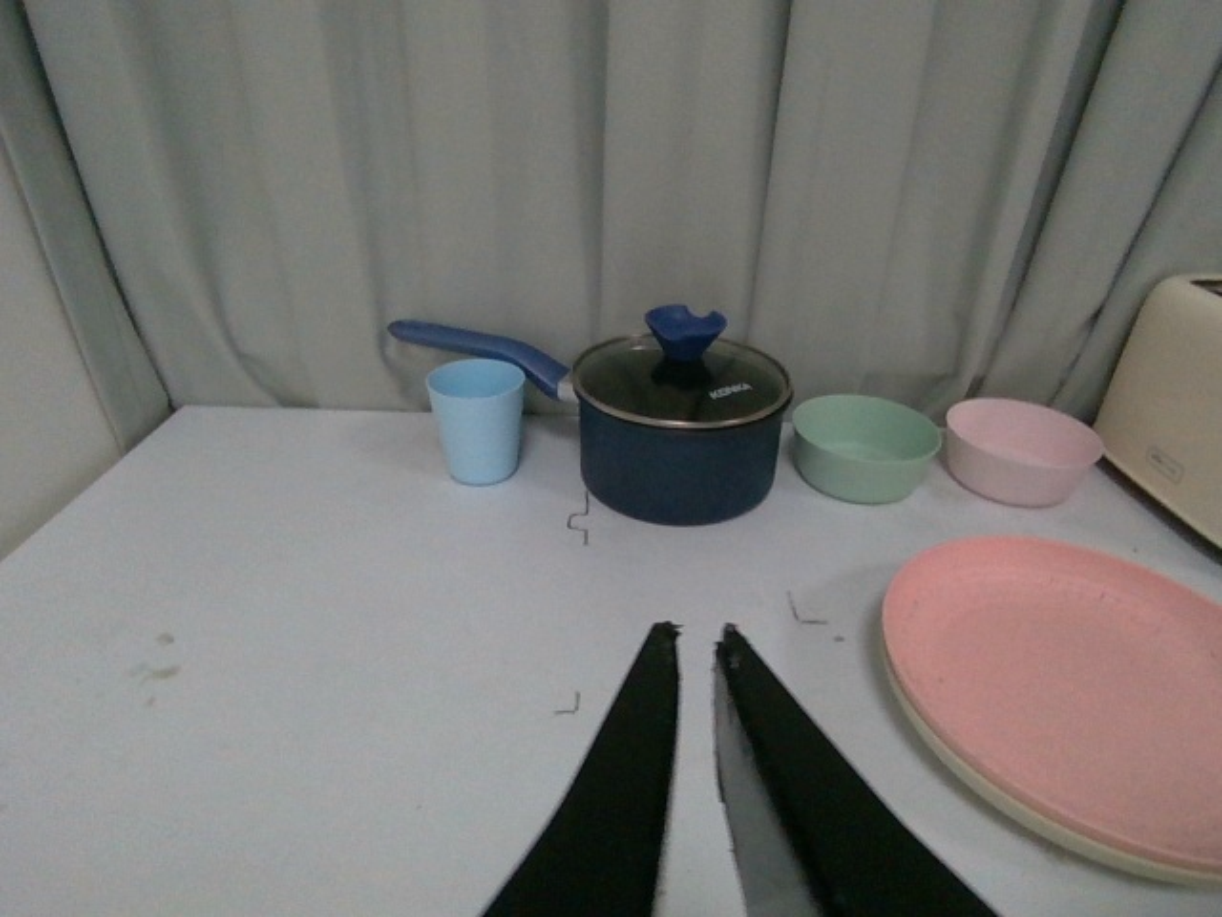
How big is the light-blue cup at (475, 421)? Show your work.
Physical span ~ 10.3 cm
Edges: (475, 360), (475, 484)
Apparent span = 484 - 360 = 124 px
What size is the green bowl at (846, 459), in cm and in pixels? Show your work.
Physical span ~ 11.5 cm
Edges: (795, 448), (938, 448)
Apparent span = 938 - 795 = 143 px
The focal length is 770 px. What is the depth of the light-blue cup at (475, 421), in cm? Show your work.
Depth = focal length * physical span / apparent span = 770 * 10.3 / 124 = 64.0 cm
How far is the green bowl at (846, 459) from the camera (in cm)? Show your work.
Depth = focal length * physical span / apparent span = 770 * 11.5 / 143 = 61.9 cm
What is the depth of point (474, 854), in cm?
35.0
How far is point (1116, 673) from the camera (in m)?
0.436
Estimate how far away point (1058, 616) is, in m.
0.477
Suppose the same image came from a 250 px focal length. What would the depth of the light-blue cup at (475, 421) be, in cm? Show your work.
Depth = focal length * physical span / apparent span = 250 * 10.3 / 124 = 20.8 cm
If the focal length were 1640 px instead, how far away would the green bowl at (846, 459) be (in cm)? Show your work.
Depth = focal length * physical span / apparent span = 1640 * 11.5 / 143 = 131.9 cm
